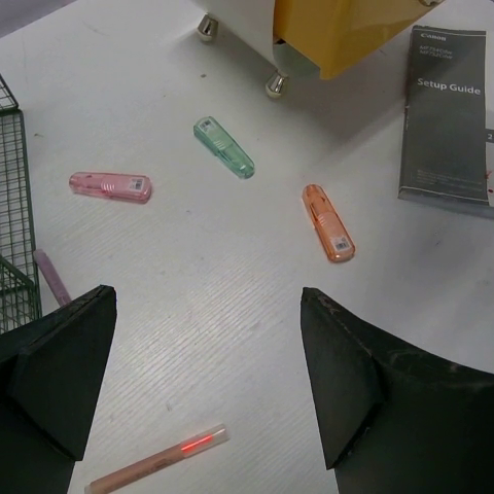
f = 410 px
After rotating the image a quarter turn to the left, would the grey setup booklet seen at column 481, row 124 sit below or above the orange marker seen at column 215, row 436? Above
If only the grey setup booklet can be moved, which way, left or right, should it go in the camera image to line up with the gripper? Left
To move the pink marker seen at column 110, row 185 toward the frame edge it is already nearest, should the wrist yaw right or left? Right
